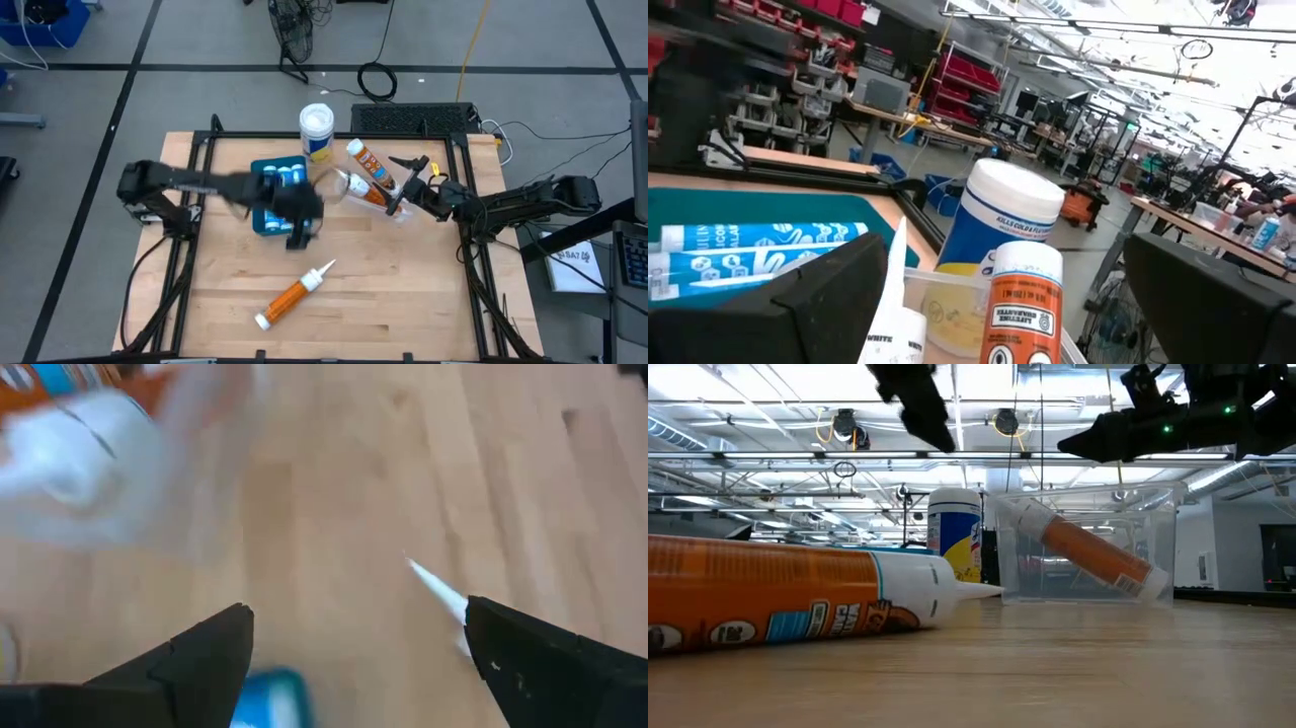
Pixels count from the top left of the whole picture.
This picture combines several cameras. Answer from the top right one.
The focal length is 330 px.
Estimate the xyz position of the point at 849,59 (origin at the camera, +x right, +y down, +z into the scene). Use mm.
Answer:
(-785, -788, 2048)

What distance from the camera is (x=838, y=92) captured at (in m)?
1.981

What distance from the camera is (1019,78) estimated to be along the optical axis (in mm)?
5335

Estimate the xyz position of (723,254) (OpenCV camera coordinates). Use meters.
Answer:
(-0.245, 0.069, 0.316)

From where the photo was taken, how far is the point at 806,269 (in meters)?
0.073

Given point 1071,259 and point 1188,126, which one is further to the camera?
point 1188,126

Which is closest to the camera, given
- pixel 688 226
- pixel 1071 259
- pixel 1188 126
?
pixel 688 226

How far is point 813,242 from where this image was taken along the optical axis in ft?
1.294

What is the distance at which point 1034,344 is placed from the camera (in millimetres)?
178

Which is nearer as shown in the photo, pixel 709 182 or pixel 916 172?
pixel 709 182

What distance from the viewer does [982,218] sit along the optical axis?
0.331 meters

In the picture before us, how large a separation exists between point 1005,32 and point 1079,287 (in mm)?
4219

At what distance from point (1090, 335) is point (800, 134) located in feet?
6.532

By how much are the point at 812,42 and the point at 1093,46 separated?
14.731 ft

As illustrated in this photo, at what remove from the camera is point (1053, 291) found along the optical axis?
19.6cm

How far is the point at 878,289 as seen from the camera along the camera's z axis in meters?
0.095

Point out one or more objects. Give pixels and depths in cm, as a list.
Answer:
- label (1002, 227): 32.6 cm

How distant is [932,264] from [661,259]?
32.1 centimetres
